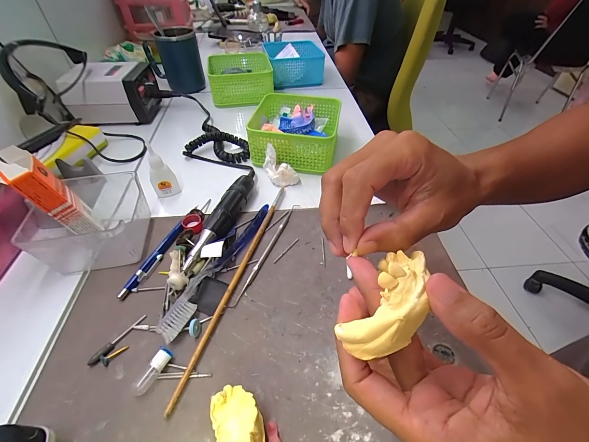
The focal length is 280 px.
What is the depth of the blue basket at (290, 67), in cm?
66.6
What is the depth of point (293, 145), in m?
0.420
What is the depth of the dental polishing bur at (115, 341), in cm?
25.0
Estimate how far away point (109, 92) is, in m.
0.481
